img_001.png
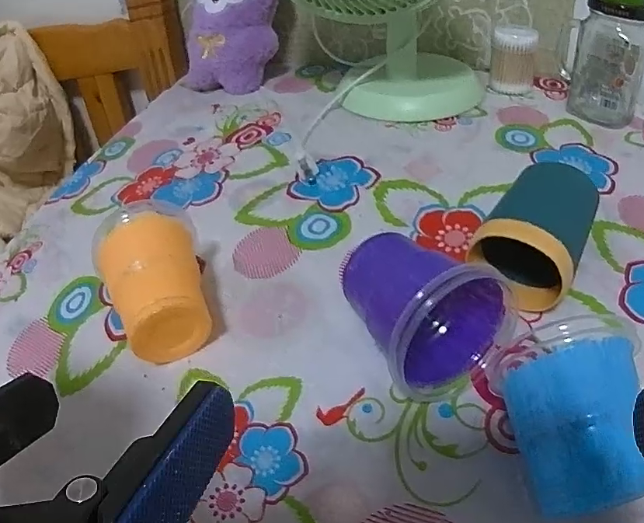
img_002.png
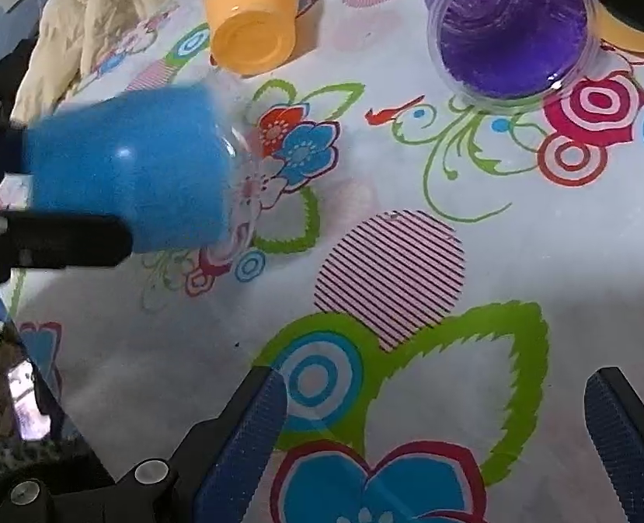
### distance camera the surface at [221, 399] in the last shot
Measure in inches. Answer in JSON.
{"estimate_in": 7.3}

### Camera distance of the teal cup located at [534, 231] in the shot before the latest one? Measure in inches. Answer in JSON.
{"estimate_in": 9.8}

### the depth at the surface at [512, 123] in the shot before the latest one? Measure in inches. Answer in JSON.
{"estimate_in": 18.0}

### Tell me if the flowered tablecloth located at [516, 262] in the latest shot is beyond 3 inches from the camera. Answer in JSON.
{"estimate": true}

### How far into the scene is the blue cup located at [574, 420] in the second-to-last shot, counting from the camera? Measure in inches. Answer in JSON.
{"estimate_in": 6.5}

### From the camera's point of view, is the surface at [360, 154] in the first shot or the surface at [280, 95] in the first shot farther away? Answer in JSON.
{"estimate": "surface at [280, 95] in the first shot"}

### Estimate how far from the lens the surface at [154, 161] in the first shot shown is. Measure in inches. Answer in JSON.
{"estimate_in": 19.2}

